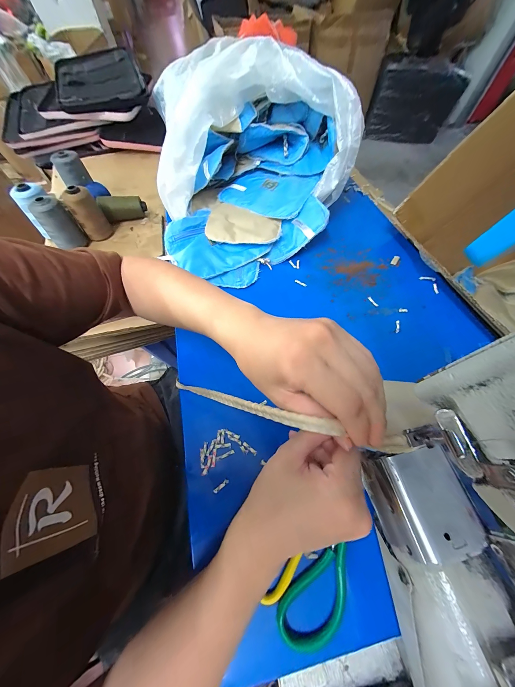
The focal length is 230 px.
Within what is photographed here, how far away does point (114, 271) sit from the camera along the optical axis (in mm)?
276

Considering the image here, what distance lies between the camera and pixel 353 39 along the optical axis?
162.6 centimetres

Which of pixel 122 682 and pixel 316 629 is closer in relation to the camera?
pixel 122 682

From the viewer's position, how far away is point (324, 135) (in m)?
0.555

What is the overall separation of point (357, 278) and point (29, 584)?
1.964ft

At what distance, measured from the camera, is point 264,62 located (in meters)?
0.432

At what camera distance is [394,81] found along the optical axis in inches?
67.58

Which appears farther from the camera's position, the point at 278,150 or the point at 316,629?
the point at 278,150

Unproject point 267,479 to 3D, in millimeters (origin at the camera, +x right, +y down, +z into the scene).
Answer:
(9, 113, 191)

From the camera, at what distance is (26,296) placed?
0.690 feet

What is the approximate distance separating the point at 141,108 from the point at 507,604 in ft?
3.997

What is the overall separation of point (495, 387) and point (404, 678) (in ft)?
1.214

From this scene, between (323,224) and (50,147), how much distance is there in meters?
1.020

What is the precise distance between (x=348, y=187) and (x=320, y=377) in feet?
2.328

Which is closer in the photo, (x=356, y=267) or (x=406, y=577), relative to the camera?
(x=406, y=577)

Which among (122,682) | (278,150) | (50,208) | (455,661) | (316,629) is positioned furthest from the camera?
(278,150)

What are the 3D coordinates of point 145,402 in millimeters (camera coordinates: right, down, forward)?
(-213, 114, 438)

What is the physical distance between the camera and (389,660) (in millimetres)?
250

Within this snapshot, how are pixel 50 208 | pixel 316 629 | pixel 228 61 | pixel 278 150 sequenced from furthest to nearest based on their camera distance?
pixel 278 150 → pixel 50 208 → pixel 228 61 → pixel 316 629

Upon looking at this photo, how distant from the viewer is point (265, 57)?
42.6cm

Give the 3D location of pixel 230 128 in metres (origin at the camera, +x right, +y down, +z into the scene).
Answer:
(-0.060, -0.480, 0.512)

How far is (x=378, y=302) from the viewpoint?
45.4 centimetres

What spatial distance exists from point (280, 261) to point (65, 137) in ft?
3.005
